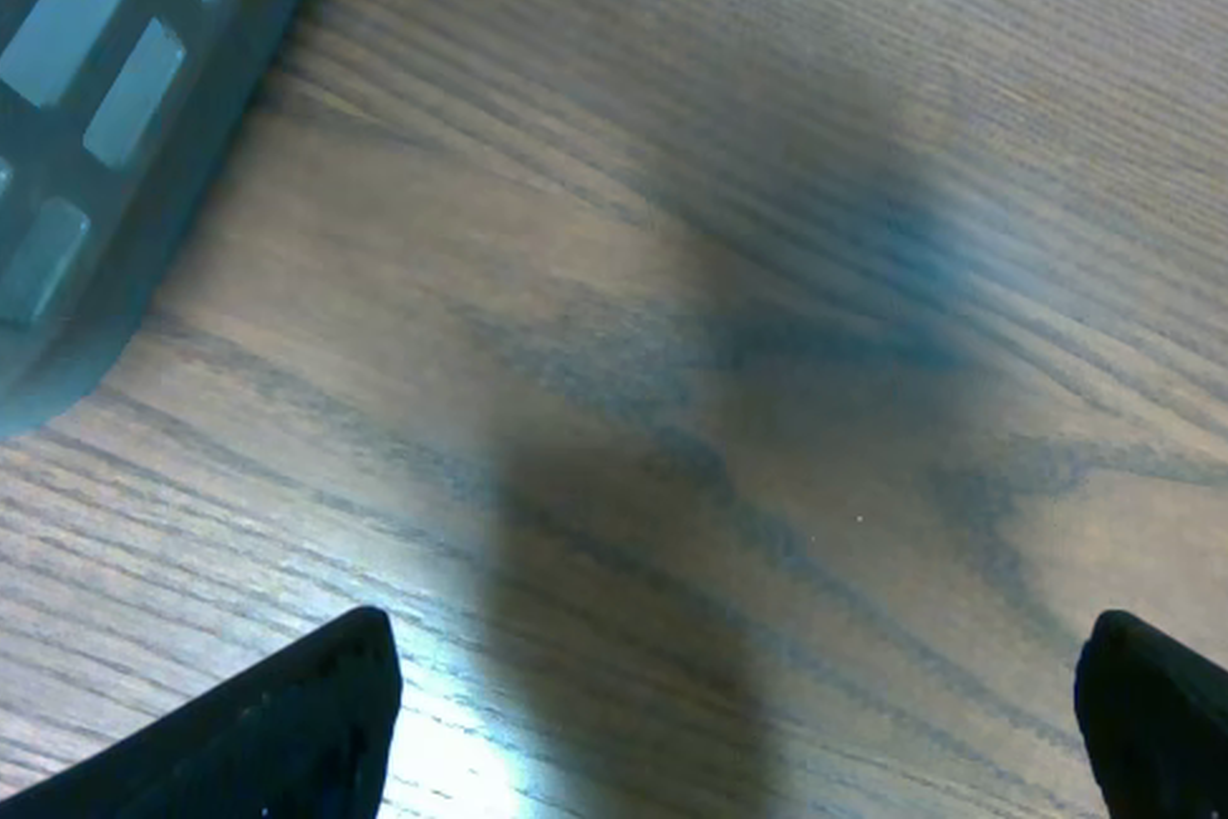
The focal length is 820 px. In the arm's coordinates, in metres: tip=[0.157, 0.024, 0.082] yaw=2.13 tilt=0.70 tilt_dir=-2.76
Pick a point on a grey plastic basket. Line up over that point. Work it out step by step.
Grey plastic basket: pixel (102, 13)
Going straight down, the gripper lands at: (665, 609)
Gap right in the picture: about -0.099 m
Gap up in the picture: about 0.096 m
Picture right, in the arm's axes = (cos(yaw), sin(yaw)) = (cos(2.13), sin(2.13)) = (-0.531, 0.848)
Picture up, in the arm's axes = (-sin(yaw), cos(yaw)) = (-0.848, -0.531)
Move = gap right * picture right + gap up * picture up = -0.099 * (-0.531, 0.848) + 0.096 * (-0.848, -0.531) = (-0.029, -0.135) m
New position = tip + move = (0.157, 0.024) + (-0.029, -0.135) = (0.128, -0.111) m
Length of the move = sqrt((-0.029)^2 + (-0.135)^2) = 0.138 m
Lined up before the move (within 0.02 m)? 0.138 >= 0.02, so no
